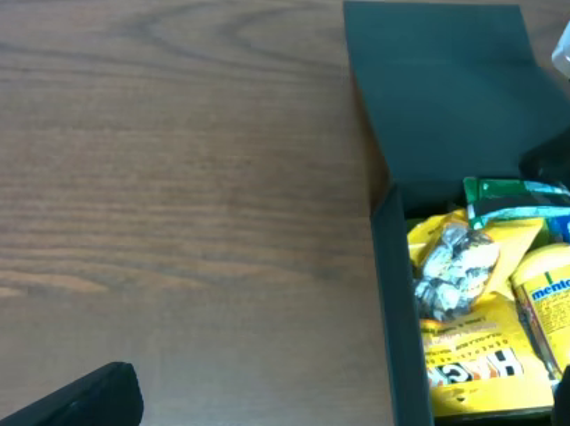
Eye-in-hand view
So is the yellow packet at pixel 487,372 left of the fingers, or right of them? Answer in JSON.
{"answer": "right"}
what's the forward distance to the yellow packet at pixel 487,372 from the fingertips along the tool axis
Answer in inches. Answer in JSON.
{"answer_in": 6.4}
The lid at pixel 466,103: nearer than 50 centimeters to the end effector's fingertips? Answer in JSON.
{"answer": true}
